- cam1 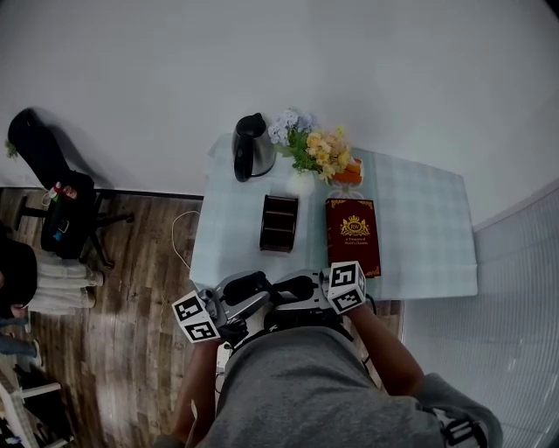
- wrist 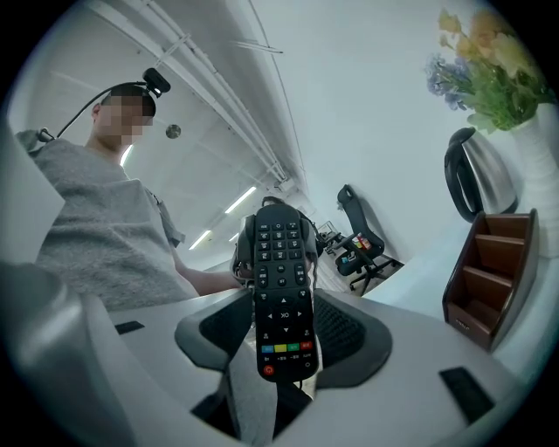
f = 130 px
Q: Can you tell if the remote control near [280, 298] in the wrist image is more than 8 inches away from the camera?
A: Nope
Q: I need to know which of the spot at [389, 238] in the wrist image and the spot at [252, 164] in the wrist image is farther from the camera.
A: The spot at [252, 164] in the wrist image
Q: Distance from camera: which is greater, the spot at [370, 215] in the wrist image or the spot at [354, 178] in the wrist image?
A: The spot at [370, 215] in the wrist image
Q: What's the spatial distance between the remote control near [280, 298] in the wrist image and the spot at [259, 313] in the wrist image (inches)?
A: 1.1 inches
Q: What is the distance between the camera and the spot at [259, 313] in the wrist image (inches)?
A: 3.8 inches
